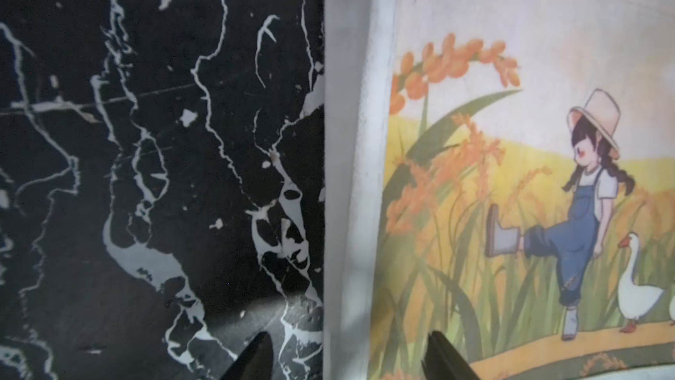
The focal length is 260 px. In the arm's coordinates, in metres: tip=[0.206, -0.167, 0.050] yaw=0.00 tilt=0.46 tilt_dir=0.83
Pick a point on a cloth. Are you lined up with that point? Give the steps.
Cloth: pixel (566, 241)
Going straight down, the gripper lands at: (344, 332)
Error right in the picture ~ 0.133 m
Error up in the picture ~ 0.020 m
Picture right, in the arm's axes = (cos(yaw), sin(yaw)) = (cos(0.00), sin(0.00)) = (1.000, 0.000)
Picture up, in the arm's axes = (-sin(yaw), cos(yaw)) = (0.000, 1.000)
Move = error right * picture right + error up * picture up = 0.133 * (1.000, 0.000) + 0.020 * (0.000, 1.000) = (0.133, 0.020) m
Target = tip + move = (0.206, -0.167) + (0.133, 0.020) = (0.339, -0.147) m
Length of the move = sqrt(0.133**2 + 0.020**2) = 0.134 m
Lined up (within 0.02 m)? 0.134 >= 0.02, so no
